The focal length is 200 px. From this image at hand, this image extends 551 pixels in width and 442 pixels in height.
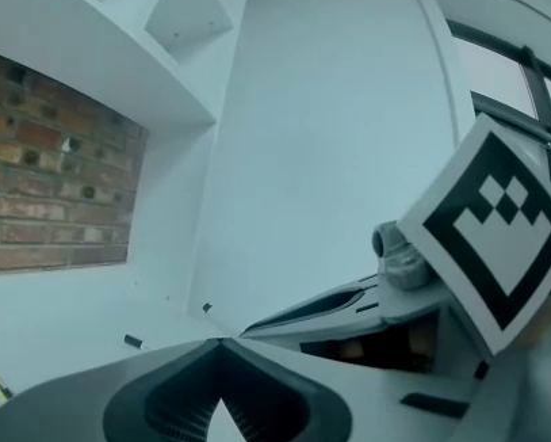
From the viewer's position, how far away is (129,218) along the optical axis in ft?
1.811

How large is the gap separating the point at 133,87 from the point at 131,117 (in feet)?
0.512

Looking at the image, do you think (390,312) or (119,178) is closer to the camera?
(390,312)

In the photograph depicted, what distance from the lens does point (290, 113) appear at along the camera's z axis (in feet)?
1.588

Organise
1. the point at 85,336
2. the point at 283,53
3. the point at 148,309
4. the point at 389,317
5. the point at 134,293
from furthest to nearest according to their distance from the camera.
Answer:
the point at 283,53 → the point at 134,293 → the point at 148,309 → the point at 85,336 → the point at 389,317

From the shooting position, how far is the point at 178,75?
305 millimetres

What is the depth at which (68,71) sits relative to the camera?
21.4 centimetres

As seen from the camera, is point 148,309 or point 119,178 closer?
point 148,309

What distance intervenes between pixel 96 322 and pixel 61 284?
0.445 ft

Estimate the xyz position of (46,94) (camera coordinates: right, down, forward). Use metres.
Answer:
(-0.479, -0.313, 0.237)

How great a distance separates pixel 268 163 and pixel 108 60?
37.7cm

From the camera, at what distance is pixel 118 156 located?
0.478 m

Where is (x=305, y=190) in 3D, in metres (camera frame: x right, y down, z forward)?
(0.067, -0.067, 0.469)

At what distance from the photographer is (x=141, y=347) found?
0.265 meters

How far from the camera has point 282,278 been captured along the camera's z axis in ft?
1.474

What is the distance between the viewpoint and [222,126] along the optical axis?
0.480 m

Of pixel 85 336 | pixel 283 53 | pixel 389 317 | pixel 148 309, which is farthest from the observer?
pixel 283 53

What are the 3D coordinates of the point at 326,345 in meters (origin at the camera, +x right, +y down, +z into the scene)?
(0.028, 0.059, 0.093)

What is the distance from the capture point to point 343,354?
90 millimetres

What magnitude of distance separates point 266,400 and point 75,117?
2.098 feet

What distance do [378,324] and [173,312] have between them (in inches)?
19.96

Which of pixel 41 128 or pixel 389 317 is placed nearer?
pixel 389 317

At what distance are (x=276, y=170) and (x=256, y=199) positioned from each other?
8.1 centimetres
